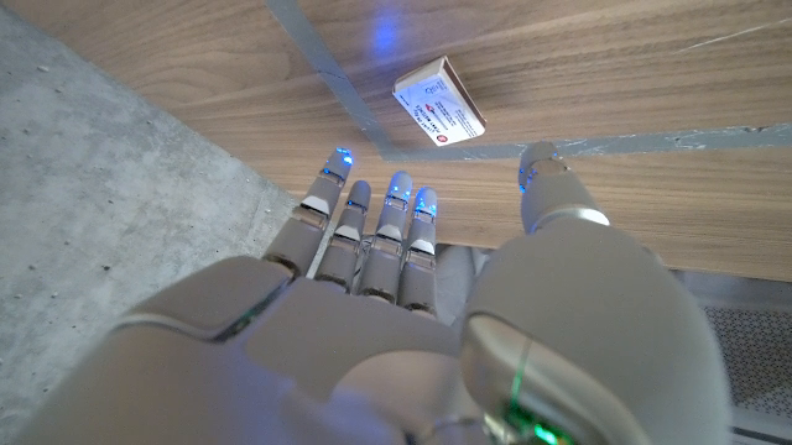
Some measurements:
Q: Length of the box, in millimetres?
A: 53mm
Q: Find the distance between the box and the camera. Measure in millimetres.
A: 162mm
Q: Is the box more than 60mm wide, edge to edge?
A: no
